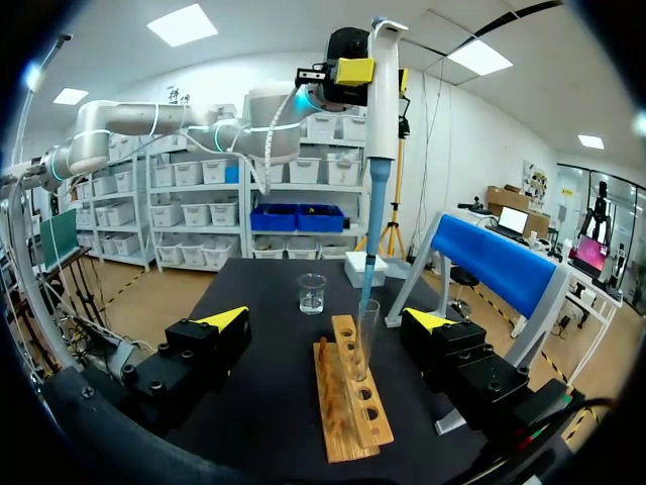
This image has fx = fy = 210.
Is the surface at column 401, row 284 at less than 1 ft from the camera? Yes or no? no
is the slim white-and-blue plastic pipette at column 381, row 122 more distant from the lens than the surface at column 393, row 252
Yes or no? no
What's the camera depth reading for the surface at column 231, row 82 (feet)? Measured from the camera, the surface at column 231, row 82 is 6.1 ft away.
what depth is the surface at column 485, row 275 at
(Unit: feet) The surface at column 485, row 275 is at a depth of 0.8 ft.
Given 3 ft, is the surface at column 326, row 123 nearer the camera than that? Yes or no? no
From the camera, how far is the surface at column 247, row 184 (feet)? Along the camera's viewing axis, the surface at column 247, row 184 is 5.8 ft out.
